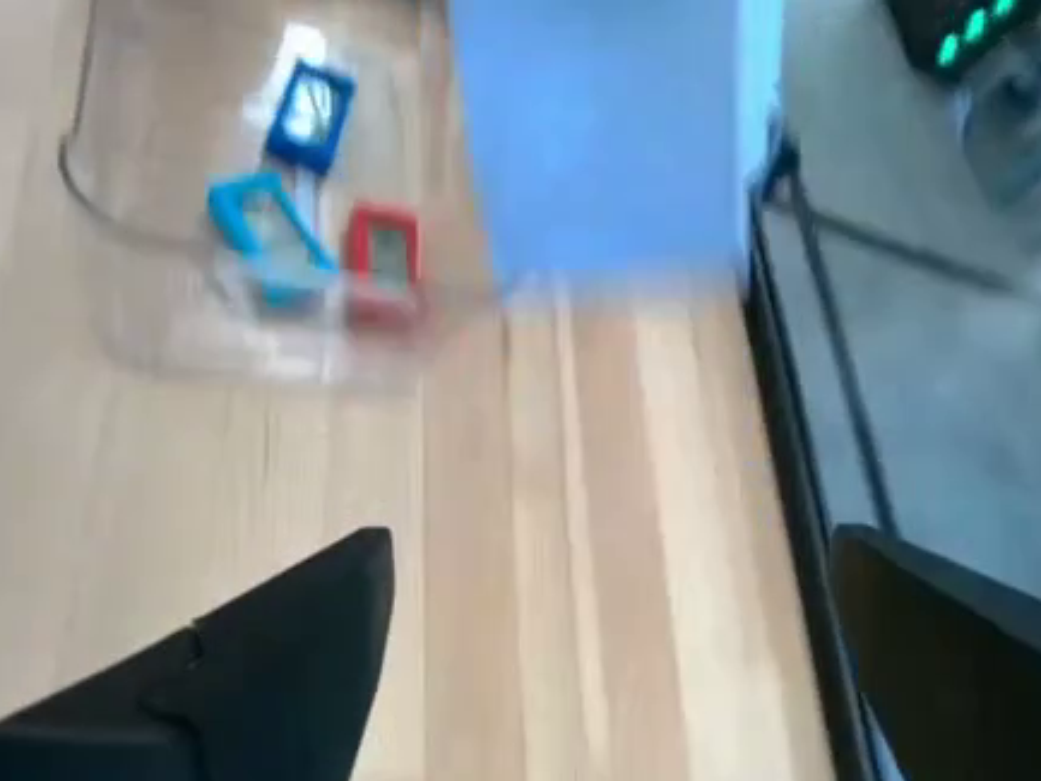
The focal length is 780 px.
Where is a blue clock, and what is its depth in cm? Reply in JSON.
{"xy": [318, 94], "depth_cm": 42.4}
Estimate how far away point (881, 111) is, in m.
2.845
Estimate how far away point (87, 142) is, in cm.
36.4
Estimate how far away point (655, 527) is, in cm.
43.9
